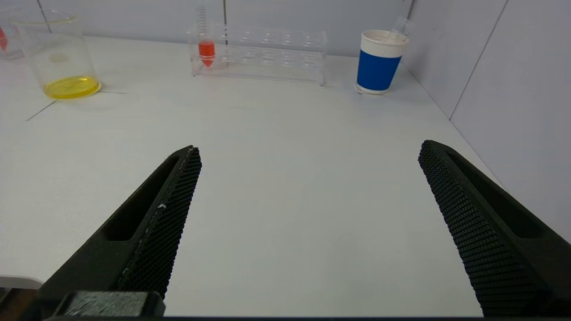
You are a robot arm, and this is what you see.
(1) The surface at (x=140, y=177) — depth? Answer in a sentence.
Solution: The distance between the lens and the surface at (x=140, y=177) is 12.1 inches.
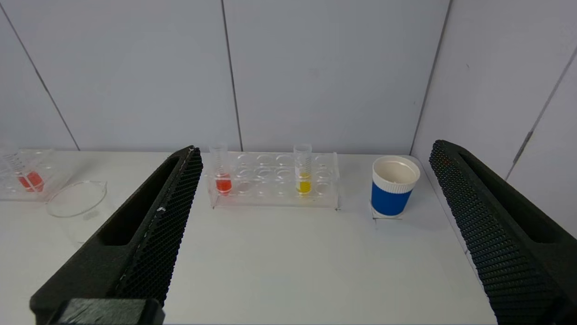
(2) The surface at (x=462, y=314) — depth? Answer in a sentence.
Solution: The distance between the lens and the surface at (x=462, y=314) is 15.7 inches.
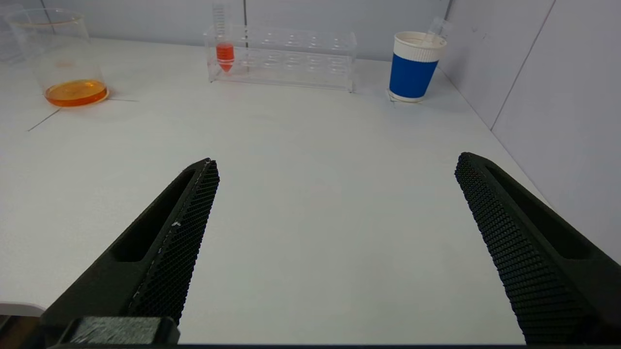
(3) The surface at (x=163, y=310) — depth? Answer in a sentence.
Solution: The distance between the lens and the surface at (x=163, y=310) is 3.1 inches.
